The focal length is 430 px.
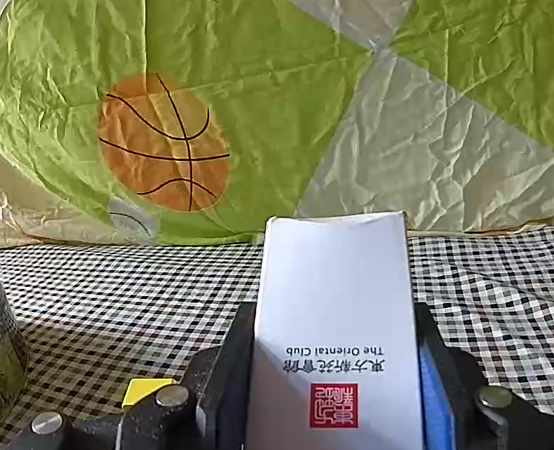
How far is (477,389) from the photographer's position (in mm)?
78

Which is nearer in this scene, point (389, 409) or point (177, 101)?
point (389, 409)

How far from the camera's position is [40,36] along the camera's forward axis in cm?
42.2

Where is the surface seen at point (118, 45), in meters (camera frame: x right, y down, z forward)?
(-0.178, -0.192, 0.419)

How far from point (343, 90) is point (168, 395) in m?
0.384

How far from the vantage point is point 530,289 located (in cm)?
32.8

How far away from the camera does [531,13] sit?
0.357m

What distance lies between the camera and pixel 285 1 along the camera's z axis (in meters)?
0.390

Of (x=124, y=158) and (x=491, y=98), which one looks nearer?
(x=491, y=98)

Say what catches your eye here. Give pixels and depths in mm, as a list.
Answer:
- white box (334, 351): 98 mm

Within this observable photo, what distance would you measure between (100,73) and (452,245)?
42.9 cm

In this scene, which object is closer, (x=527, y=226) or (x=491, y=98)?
(x=491, y=98)

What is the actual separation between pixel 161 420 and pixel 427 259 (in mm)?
379

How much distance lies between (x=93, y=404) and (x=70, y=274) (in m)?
0.246

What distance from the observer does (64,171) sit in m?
0.490

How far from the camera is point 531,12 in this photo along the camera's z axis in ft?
1.171

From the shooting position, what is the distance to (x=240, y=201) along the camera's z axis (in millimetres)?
471

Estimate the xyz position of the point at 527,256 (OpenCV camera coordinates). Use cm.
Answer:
(24.8, 3.4, 37.6)
